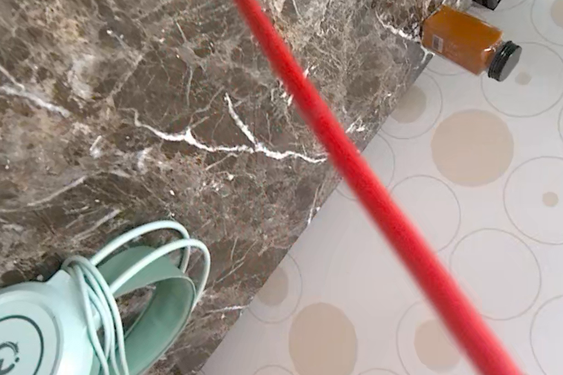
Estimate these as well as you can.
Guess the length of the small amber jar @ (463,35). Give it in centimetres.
11.3

